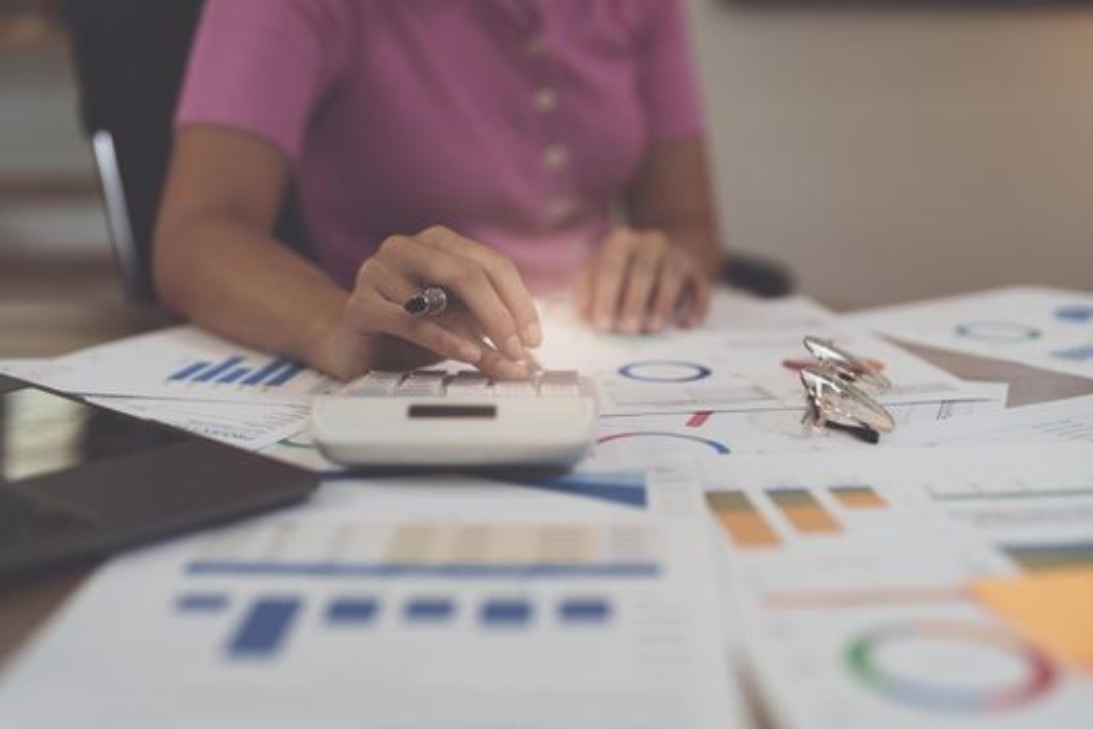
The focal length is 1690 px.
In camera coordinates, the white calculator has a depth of 78.5 cm.
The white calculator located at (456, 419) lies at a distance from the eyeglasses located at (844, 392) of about 21.8 cm.
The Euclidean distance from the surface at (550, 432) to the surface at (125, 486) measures 19.1 cm.
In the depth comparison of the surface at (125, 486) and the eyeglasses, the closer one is the surface at (125, 486).
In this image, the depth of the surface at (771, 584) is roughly 67.8 cm.
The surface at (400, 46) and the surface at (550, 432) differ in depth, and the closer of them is the surface at (550, 432).
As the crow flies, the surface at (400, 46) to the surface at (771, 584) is 72.6 cm.
